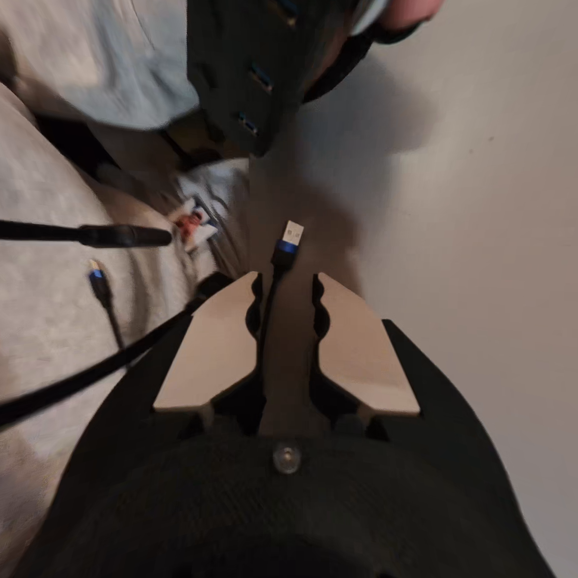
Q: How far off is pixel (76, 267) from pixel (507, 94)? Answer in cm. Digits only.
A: 29.2
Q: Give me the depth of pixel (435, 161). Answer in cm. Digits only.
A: 15.1
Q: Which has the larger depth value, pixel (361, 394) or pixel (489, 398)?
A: pixel (489, 398)
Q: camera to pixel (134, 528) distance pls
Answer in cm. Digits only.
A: 4.1
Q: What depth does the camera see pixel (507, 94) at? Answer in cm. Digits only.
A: 14.8
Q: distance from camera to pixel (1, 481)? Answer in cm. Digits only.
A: 12.9
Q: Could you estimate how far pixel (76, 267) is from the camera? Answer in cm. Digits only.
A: 15.9
